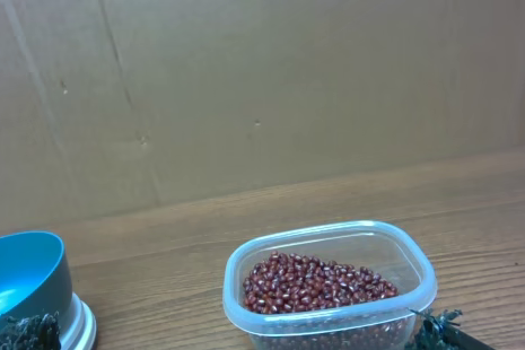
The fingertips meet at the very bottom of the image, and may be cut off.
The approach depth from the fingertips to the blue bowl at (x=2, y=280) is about 24.7 centimetres.
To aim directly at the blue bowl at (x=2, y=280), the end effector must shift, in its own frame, down.
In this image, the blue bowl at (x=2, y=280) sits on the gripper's left.
